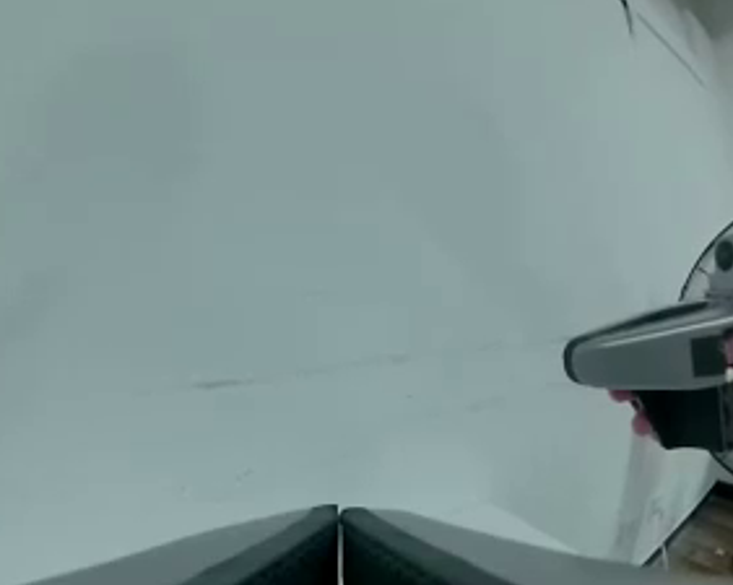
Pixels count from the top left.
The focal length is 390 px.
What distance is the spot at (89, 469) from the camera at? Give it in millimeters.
395 mm or so.

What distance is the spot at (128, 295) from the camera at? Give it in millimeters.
423 mm or so.

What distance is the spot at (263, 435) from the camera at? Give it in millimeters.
505 mm or so.

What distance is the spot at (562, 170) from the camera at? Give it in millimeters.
811 mm or so.

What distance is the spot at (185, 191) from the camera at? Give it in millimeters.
453 mm or so.

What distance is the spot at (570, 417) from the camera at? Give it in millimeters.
842 mm or so.

